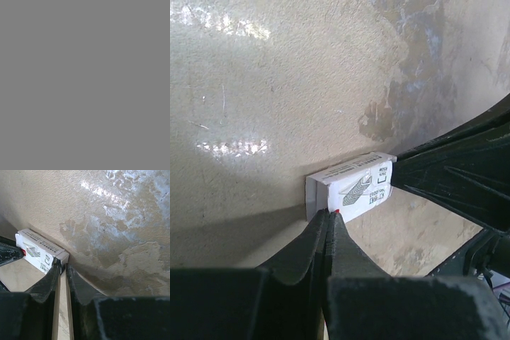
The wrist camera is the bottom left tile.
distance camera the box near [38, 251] It's roughly 155 mm from the lens.
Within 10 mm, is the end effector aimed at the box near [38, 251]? No.
